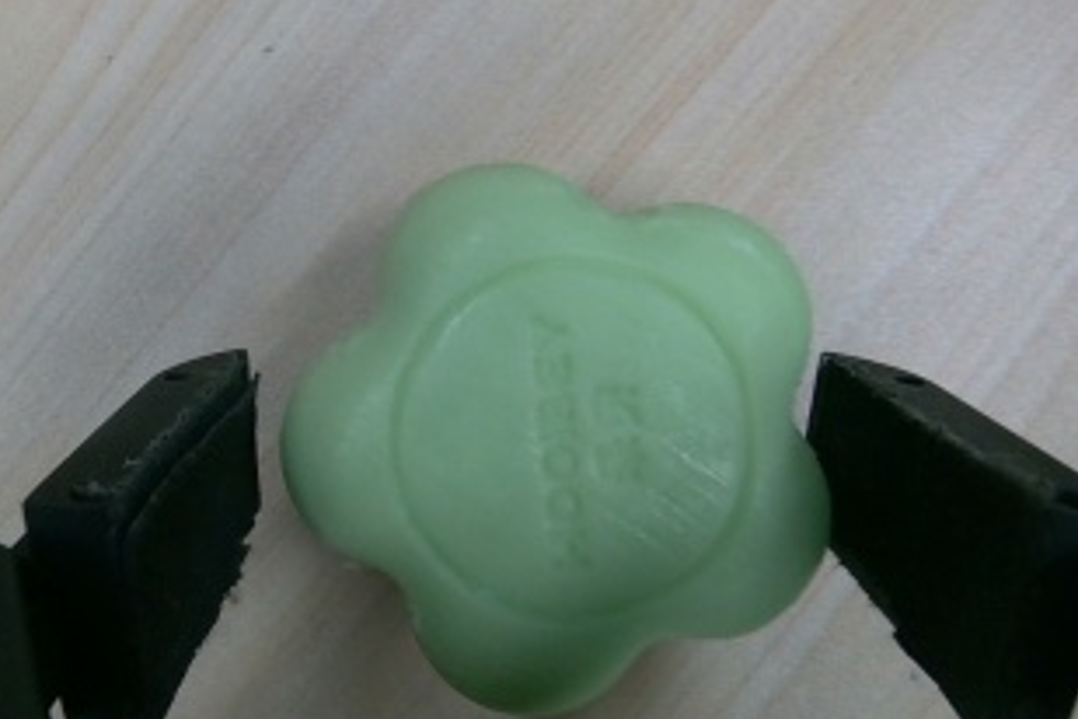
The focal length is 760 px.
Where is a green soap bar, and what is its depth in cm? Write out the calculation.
Location: (549, 458)
Endpoints: (554, 179), (554, 710)
Size in the image = 710 - 179 = 531 px
Physical size ≈ 6.0 cm
Distance = focal length · physical size / size in the image = 760 · 6.0 / 531 = 8.6 cm
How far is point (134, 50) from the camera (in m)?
0.119
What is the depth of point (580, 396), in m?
0.081
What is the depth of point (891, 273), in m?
0.117
